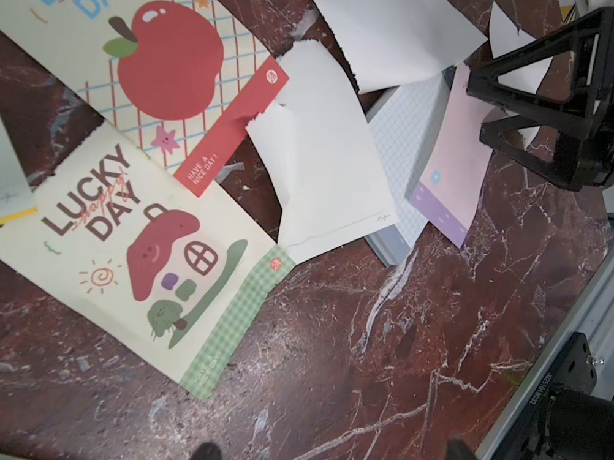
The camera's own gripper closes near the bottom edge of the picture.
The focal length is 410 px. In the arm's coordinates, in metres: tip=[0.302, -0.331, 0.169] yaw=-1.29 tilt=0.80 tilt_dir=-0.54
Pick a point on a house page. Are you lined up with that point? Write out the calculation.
House page: pixel (151, 253)
Spot straight below the gripper: (160, 342)
Error right in the image ≈ -0.003 m
Error up in the image ≈ 0.043 m
Image right, in the arm's axes = (cos(yaw), sin(yaw)) = (cos(-1.29), sin(-1.29)) = (0.277, -0.961)
Image up, in the arm's axes = (-sin(yaw), cos(yaw)) = (0.961, 0.277)
Move = error right × image right + error up × image up = -0.003 × (0.277, -0.961) + 0.043 × (0.961, 0.277) = (0.040, 0.015) m
Target = tip + move = (0.302, -0.331) + (0.040, 0.015) = (0.342, -0.316) m
Length of the move = √(0.040² + 0.015²) = 0.043 m
Lined up (within 0.02 m)? 0.043 ≥ 0.02, so no
